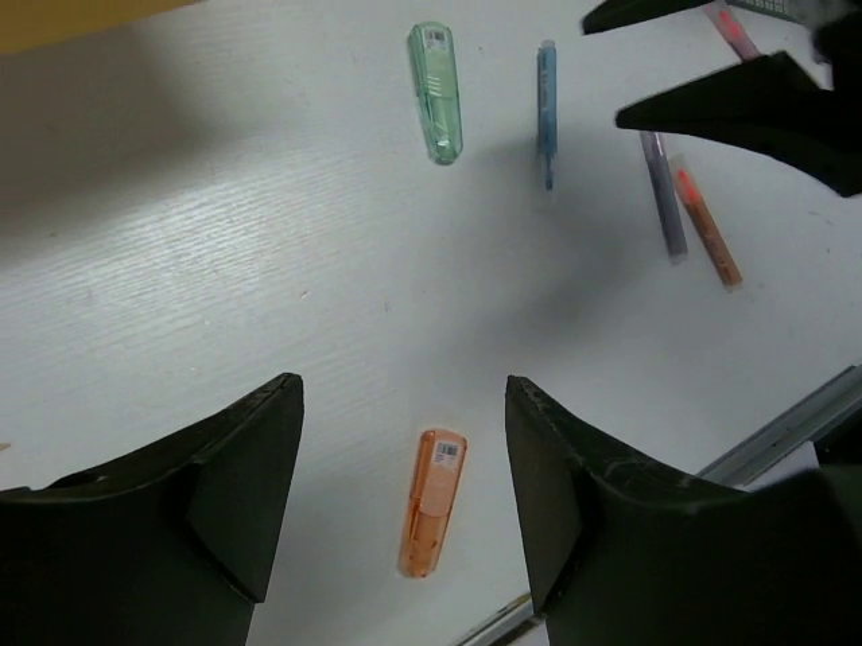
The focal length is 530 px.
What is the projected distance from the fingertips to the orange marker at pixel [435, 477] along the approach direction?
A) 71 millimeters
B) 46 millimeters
B
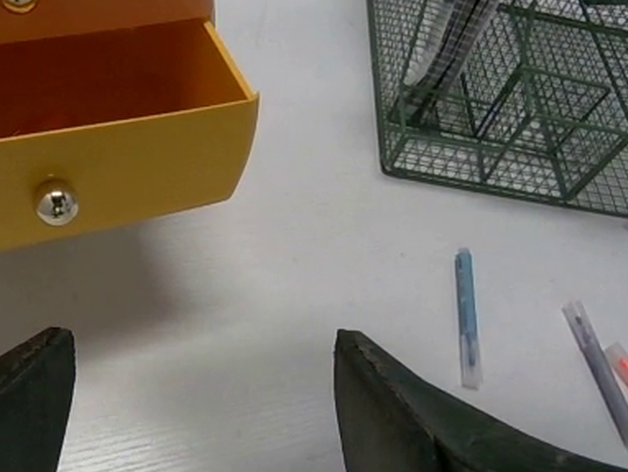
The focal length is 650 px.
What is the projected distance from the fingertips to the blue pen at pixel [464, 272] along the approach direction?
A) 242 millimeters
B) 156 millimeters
A
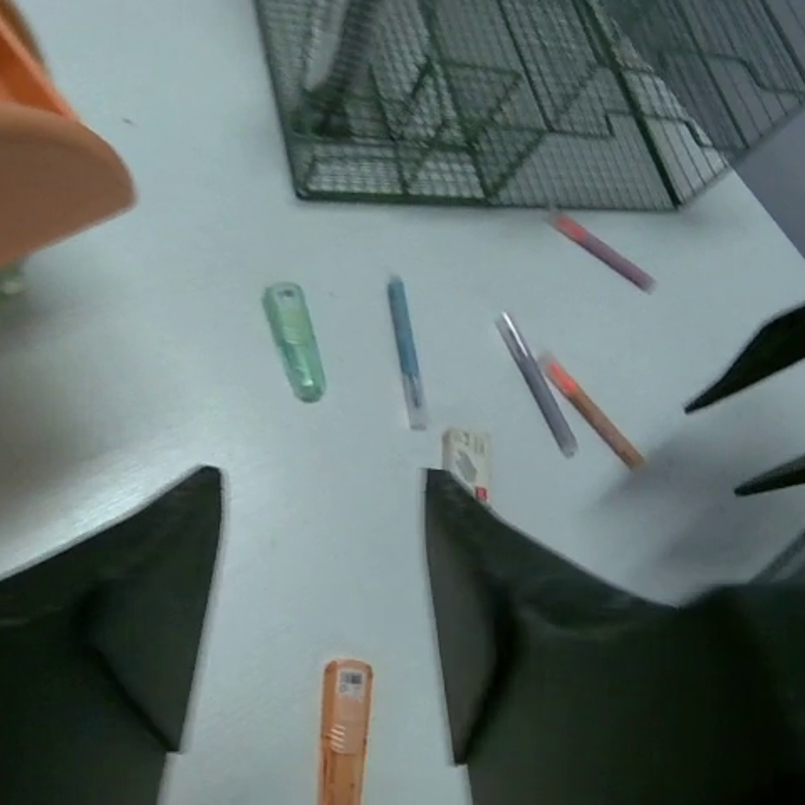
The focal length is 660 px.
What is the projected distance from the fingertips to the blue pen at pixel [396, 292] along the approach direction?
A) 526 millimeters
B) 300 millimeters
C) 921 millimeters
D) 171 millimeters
B
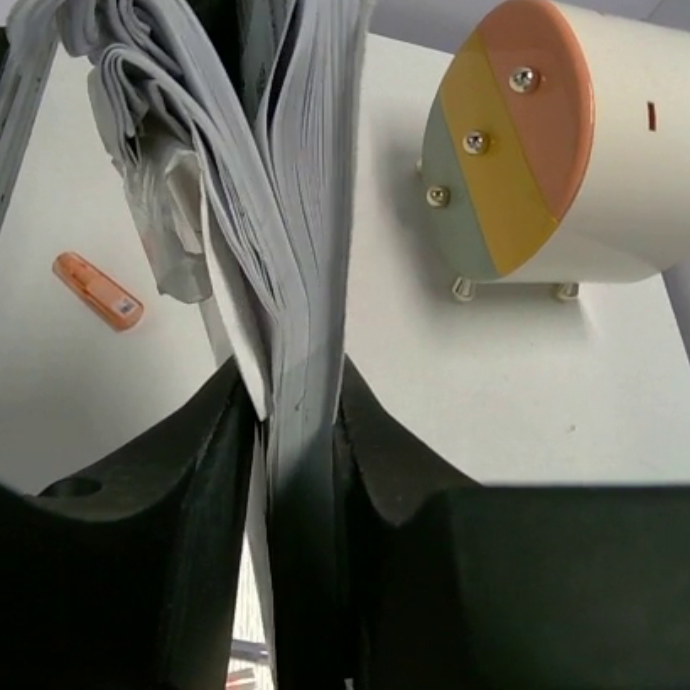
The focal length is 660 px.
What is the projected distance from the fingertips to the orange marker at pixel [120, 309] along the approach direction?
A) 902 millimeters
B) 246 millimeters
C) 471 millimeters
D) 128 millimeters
B
